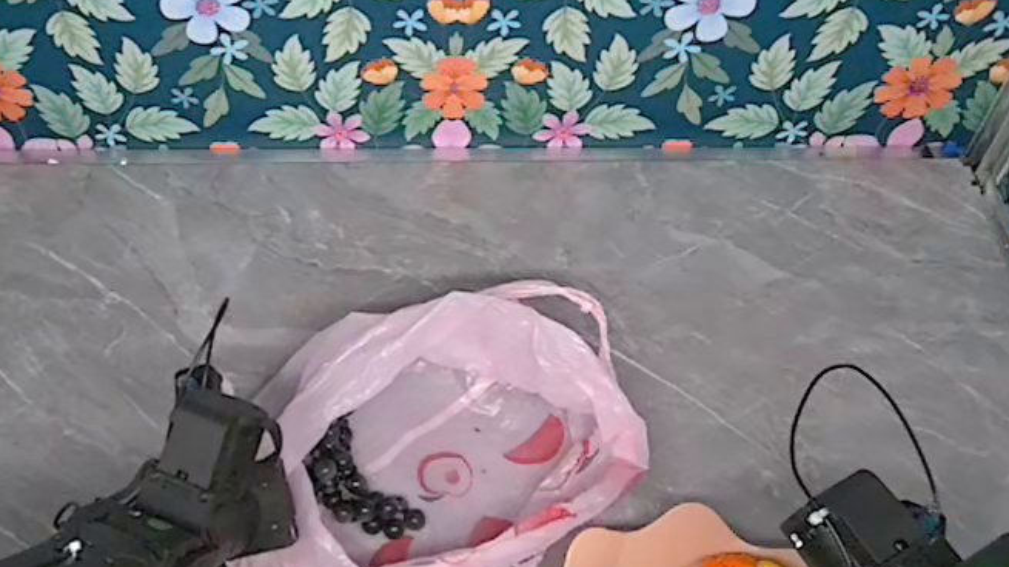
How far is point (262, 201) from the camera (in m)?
1.203
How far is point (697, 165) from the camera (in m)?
1.240
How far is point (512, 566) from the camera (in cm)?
88.1
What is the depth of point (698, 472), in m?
1.001
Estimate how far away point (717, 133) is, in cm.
126.1
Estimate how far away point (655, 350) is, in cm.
107.6
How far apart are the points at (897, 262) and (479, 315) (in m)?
0.503
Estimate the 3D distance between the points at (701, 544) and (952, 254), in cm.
47.8
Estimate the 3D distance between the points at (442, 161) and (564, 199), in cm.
14.1
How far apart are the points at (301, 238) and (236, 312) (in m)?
0.113
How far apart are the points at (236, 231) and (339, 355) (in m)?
0.272
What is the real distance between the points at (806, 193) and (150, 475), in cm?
78.8
